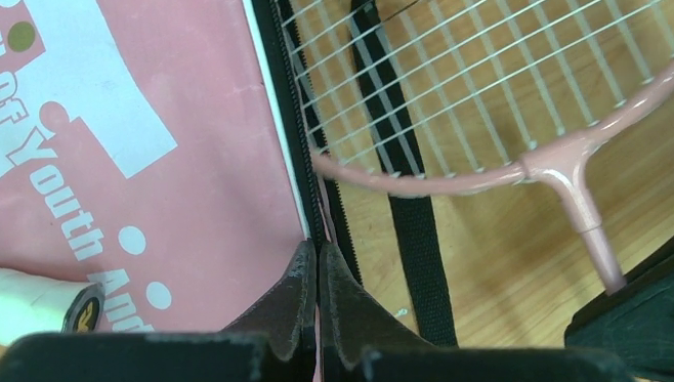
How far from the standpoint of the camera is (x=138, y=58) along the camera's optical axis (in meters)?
0.172

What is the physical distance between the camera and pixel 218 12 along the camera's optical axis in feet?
0.557

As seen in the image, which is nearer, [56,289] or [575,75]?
[56,289]

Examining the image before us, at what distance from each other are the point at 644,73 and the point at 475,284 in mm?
131

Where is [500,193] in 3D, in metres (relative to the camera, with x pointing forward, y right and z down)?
(0.212, 0.077, 0.001)

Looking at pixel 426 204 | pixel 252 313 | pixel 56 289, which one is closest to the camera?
pixel 252 313

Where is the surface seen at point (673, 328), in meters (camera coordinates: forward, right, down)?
(0.134, 0.101, 0.041)

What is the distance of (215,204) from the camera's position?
0.179 metres

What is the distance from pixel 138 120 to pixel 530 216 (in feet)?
0.592

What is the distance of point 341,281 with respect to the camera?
0.106 m

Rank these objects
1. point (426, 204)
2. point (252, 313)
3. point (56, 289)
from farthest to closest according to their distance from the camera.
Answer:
point (426, 204)
point (56, 289)
point (252, 313)

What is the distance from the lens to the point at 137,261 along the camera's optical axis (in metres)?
0.182

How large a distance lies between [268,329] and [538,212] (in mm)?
174

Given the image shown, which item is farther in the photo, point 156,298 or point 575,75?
point 575,75

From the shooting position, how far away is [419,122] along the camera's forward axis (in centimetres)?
20.7

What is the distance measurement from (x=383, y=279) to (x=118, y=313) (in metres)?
0.118

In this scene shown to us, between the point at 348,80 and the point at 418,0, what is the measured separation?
49 mm

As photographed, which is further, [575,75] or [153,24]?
[575,75]

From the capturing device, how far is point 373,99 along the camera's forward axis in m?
0.203

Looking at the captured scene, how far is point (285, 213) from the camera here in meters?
0.180

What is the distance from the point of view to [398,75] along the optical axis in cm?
20.5

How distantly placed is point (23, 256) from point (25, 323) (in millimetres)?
38

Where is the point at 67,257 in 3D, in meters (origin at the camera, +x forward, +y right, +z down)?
(0.183, -0.115, 0.028)
